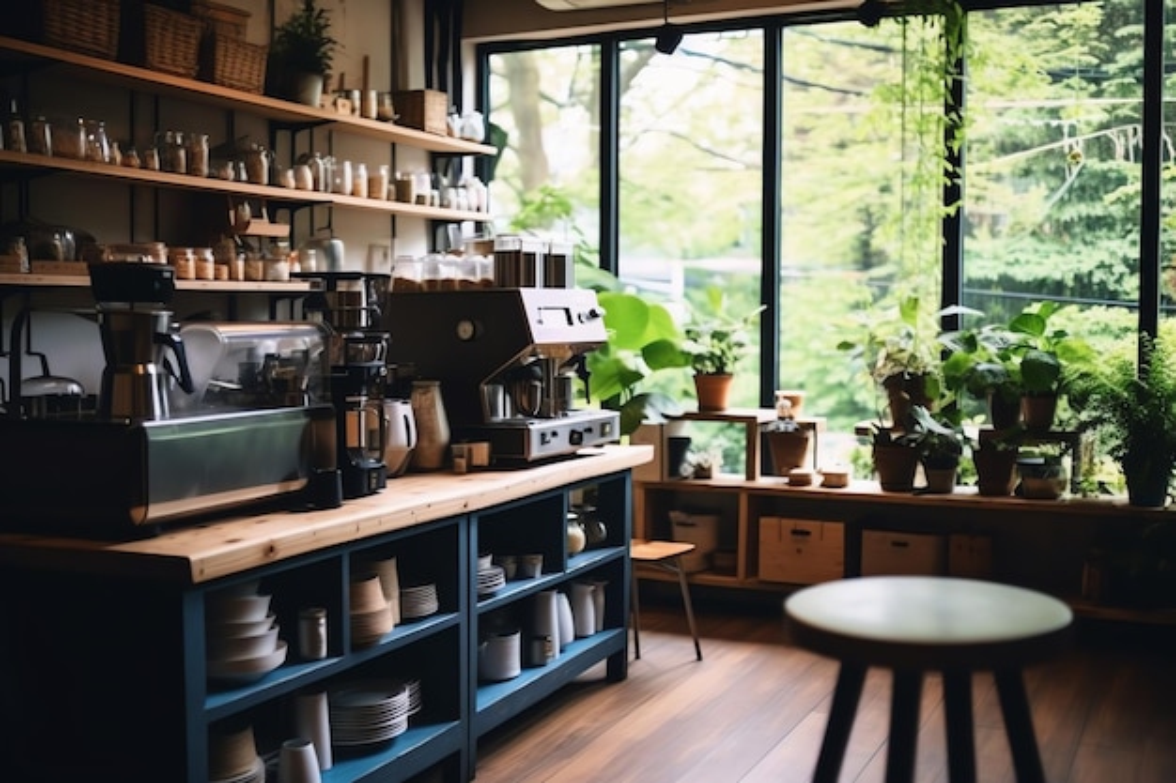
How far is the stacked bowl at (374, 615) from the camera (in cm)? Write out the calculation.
Endpoints: (369, 576), (373, 644)
True size: about 16.4 cm
Apparent size = sqrt((373 - 369)^2 + (644 - 576)^2) = 68 px
Focal length: about 1320 px
Depth = focal length * true size / apparent size = 1320 * 16.4 / 68 = 318.4 cm
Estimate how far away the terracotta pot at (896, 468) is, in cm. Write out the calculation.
Endpoints: (895, 445), (895, 492)
True size: about 19.1 cm
Apparent size = 492 - 445 = 47 px
Depth = focal length * true size / apparent size = 1320 * 19.1 / 47 = 536.4 cm
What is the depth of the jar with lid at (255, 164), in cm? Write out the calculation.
Endpoints: (256, 144), (256, 184)
True size: about 14.1 cm
Apparent size = 184 - 144 = 40 px
Depth = focal length * true size / apparent size = 1320 * 14.1 / 40 = 465.3 cm
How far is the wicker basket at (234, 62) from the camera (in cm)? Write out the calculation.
Endpoints: (200, 54), (266, 70)
True size: about 23.9 cm
Apparent size = sqrt((266 - 200)^2 + (70 - 54)^2) = 68 px
Depth = focal length * true size / apparent size = 1320 * 23.9 / 68 = 463.9 cm
